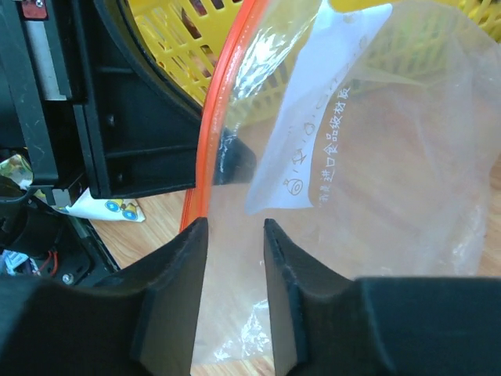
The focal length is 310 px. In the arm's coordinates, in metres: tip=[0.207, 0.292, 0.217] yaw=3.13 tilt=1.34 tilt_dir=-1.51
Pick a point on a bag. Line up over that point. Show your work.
Bag: pixel (358, 174)
Spot straight below the gripper: (298, 285)
Error right in the image ≈ 0.079 m
Error up in the image ≈ 0.120 m
Image right, in the arm's axes = (cos(yaw), sin(yaw)) = (cos(3.13), sin(3.13)) = (-1.000, 0.012)
Image up, in the arm's axes = (-sin(yaw), cos(yaw)) = (-0.012, -1.000)
Move = error right * image right + error up * image up = 0.079 * (-1.000, 0.012) + 0.120 * (-0.012, -1.000) = (-0.080, -0.119) m
New position = tip + move = (0.207, 0.292) + (-0.080, -0.119) = (0.127, 0.173) m
Length of the move = sqrt((-0.080)^2 + (-0.119)^2) = 0.143 m
Lined up already (within 0.02 m)? 0.143 >= 0.02, so no
